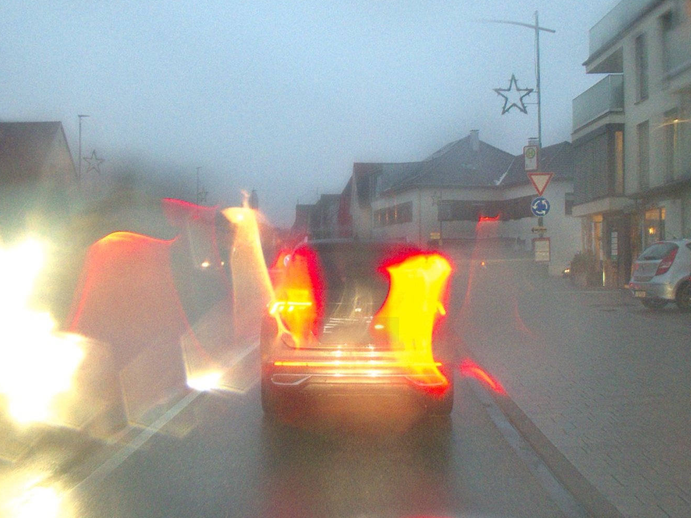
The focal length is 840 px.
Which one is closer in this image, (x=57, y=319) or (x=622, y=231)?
(x=57, y=319)

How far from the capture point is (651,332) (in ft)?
46.1

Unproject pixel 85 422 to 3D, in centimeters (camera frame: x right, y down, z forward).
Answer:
(-237, 142, 762)

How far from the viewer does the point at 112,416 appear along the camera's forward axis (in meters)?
7.82

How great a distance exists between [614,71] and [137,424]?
34150 mm

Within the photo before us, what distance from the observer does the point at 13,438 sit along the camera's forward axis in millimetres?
7380

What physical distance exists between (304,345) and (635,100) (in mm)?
27534

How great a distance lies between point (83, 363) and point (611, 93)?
28.8m

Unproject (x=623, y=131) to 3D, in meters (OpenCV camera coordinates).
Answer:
(10.74, -4.70, 32.84)

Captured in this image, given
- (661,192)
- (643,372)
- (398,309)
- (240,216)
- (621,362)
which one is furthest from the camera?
(240,216)

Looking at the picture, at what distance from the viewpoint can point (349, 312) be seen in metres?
7.23

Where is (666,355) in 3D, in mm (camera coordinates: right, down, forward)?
(4248, 1213, 11285)

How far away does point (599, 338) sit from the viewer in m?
13.4

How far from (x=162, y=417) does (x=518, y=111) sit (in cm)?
2115

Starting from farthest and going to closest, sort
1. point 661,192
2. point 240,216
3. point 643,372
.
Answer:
point 240,216 → point 661,192 → point 643,372

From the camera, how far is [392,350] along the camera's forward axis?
7169mm

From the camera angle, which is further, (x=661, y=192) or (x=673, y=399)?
(x=661, y=192)

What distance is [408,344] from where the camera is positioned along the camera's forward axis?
717cm

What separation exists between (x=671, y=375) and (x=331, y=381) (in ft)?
15.1

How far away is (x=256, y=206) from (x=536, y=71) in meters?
10.3

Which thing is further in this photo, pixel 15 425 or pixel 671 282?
pixel 671 282

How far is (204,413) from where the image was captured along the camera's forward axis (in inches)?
312

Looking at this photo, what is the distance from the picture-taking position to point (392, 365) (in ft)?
23.3
